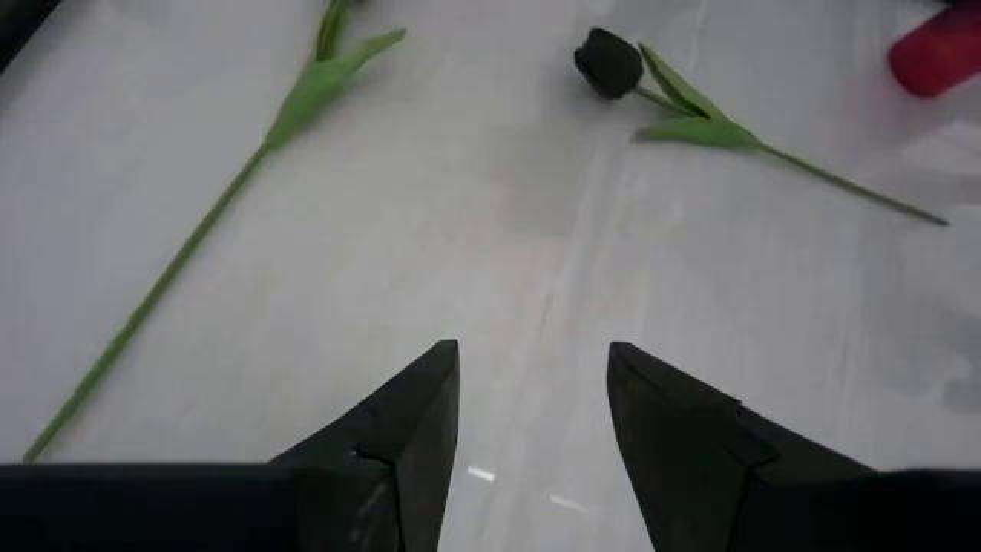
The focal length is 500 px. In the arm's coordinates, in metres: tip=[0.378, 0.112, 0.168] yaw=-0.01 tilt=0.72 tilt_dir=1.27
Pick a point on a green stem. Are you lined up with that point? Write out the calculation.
Green stem: pixel (103, 365)
Spot straight below the gripper: (435, 416)
Error right in the picture ~ -0.157 m
Error up in the picture ~ 0.018 m
Picture right, in the arm's axes = (cos(yaw), sin(yaw)) = (cos(-0.01), sin(-0.01)) = (1.000, -0.010)
Picture up, in the arm's axes = (-sin(yaw), cos(yaw)) = (0.010, 1.000)
Move = error right * picture right + error up * picture up = -0.157 * (1.000, -0.010) + 0.018 * (0.010, 1.000) = (-0.157, 0.020) m
New position = tip + move = (0.378, 0.112) + (-0.157, 0.020) = (0.221, 0.132) m
Distance to move = sqrt((-0.157)**2 + 0.020**2) = 0.158 m
Lined up (within 0.02 m)? 0.158 >= 0.02, so no
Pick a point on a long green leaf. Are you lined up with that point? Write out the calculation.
Long green leaf: pixel (699, 131)
Spot straight below the gripper: (435, 416)
Error right in the picture ~ 0.176 m
Error up in the picture ~ 0.198 m
Picture right, in the arm's axes = (cos(yaw), sin(yaw)) = (cos(-0.01), sin(-0.01)) = (1.000, -0.010)
Picture up, in the arm's axes = (-sin(yaw), cos(yaw)) = (0.010, 1.000)
Move = error right * picture right + error up * picture up = 0.176 * (1.000, -0.010) + 0.198 * (0.010, 1.000) = (0.178, 0.196) m
New position = tip + move = (0.378, 0.112) + (0.178, 0.196) = (0.556, 0.308) m
Distance to move = sqrt(0.178**2 + 0.196**2) = 0.265 m
Lined up (within 0.02 m)? 0.265 >= 0.02, so no
